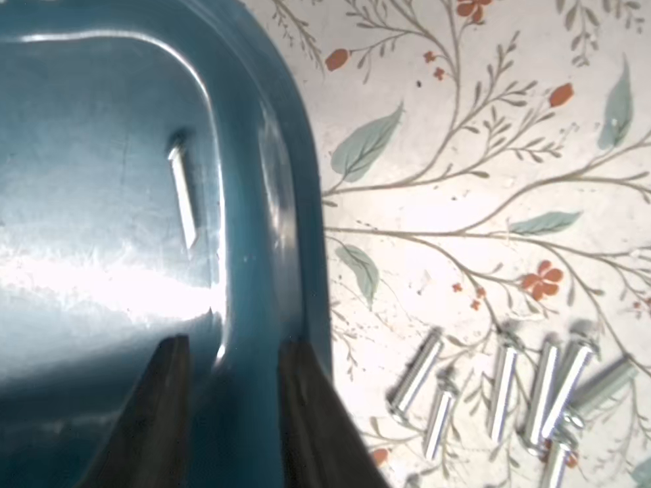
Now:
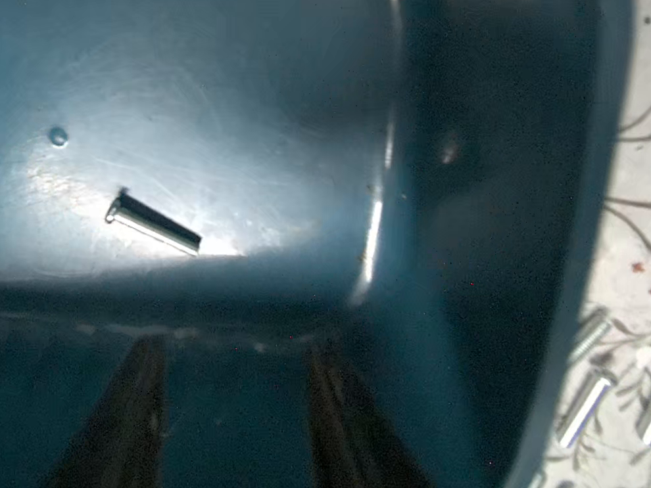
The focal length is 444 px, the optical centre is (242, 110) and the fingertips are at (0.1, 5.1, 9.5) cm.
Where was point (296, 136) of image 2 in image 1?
[143, 219]
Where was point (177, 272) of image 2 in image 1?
[52, 366]
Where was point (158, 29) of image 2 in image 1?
out of view
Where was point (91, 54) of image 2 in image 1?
out of view
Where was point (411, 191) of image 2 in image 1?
[251, 255]
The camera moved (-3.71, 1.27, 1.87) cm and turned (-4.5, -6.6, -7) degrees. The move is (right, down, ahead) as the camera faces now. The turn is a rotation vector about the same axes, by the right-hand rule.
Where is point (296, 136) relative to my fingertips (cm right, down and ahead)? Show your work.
In image 1: (143, 219)
Lens distortion: small
Corrected for the turn = (143, 219) rotated by (4.5, 6.6, 7) degrees = (187, 172)
Shift in x = 187 - 296 = -109 px
Pixels from centre = 187 - 242 = -55 px
Depth = (focal length × move right - pixels from centre × move ahead) / shift = (444 × (-3.71) - (-55) × 1.87) / (-109) = (-1647.24 - (-102.85)) / (-109) = -1544.39 / (-109) = 14.2 cm
Right of the camera = (x - centre x) × depth / focal length = (296 - 242) × 14.2 / 444 = 1.7 cm
Down from the camera = (y - centre y) × depth / focal length = (136 - 110) × 14.2 / 444 = 0.8 cm
Offset = (right, down, depth) - fingertips = (1.7, 0.8, 14.2) - (0.1, 5.1, 9.5) = (1.6, -4.3, 4.7) cm
If I closed now, would that point be between the fingertips? no
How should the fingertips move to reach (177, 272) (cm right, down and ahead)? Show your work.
In image 1: (52, 366)
Lens distortion: small
Corrected for the turn = (52, 366) rotated by (4.5, 6.6, 7) degrees = (91, 292)
Shift in x = 91 - 177 = -86 px
Pixels from centre = 91 - 242 = -151 px
Depth = (focal length × move right - pixels from centre × move ahead) / shift = (444 × (-3.71) - (-151) × 1.87) / (-86) = (-1647.24 - (-282.37)) / (-86) = -1364.87 / (-86) = 15.9 cm
Right of the camera ≈ -2.3 cm
Down from the camera ≈ 5.4 cm
Offset = (right, down, depth) - fingertips = (-2.3, 5.4, 15.9) - (0.1, 5.1, 9.5) = (-2.4, 0.3, 6.4) cm
If I closed now, would that point be between the fingertips? no
